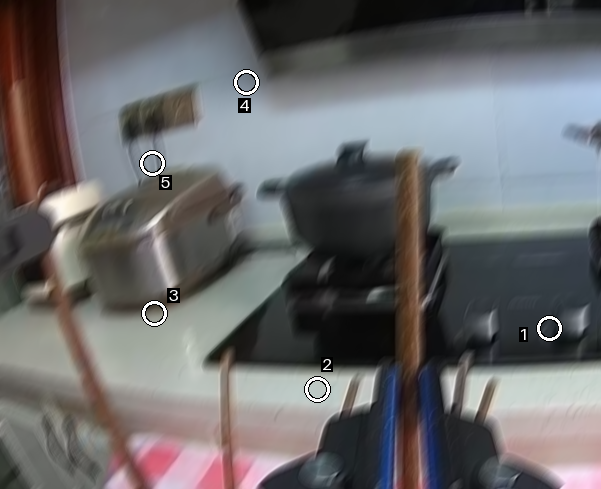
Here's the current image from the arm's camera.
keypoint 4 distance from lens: 104.3cm
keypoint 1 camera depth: 49.2cm
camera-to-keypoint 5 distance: 121.1cm
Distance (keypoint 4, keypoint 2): 76.9cm
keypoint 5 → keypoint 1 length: 104.1cm
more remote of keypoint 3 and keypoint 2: keypoint 3
